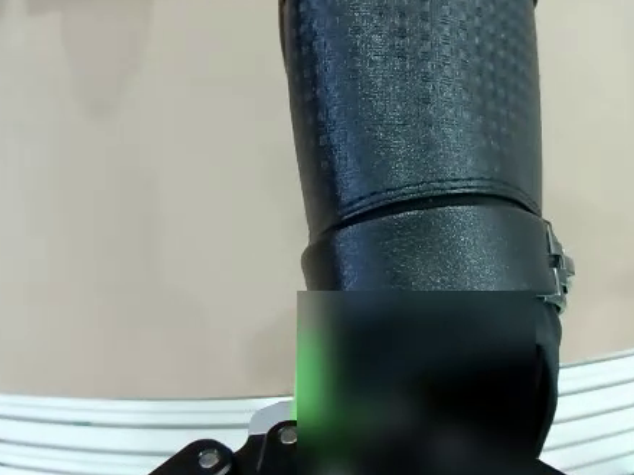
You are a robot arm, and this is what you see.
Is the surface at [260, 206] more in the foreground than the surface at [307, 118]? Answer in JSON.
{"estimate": false}

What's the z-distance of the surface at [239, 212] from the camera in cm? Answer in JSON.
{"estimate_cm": 34.9}

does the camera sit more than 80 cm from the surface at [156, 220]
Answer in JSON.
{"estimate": false}

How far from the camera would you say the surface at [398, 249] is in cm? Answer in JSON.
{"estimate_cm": 10.4}

